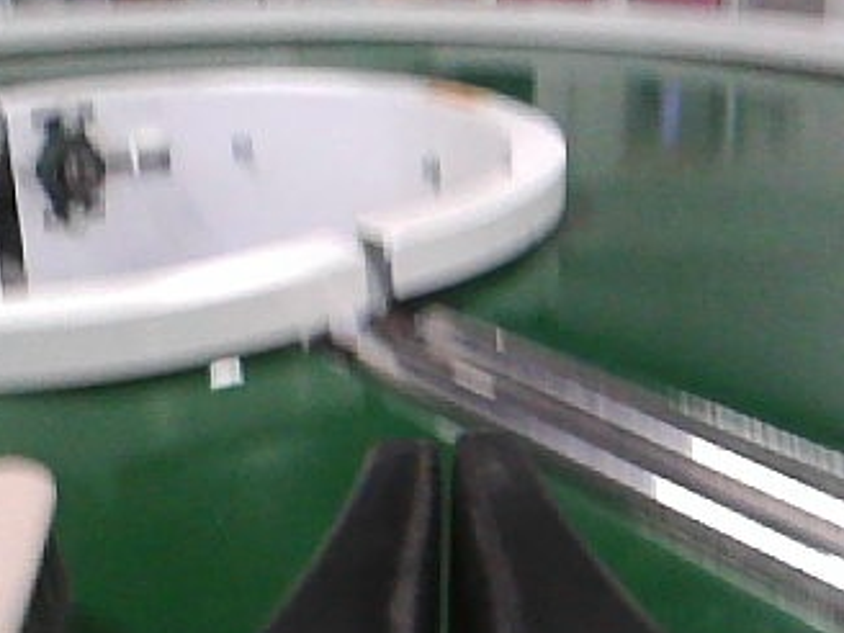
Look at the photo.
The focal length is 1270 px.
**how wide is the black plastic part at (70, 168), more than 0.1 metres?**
No.

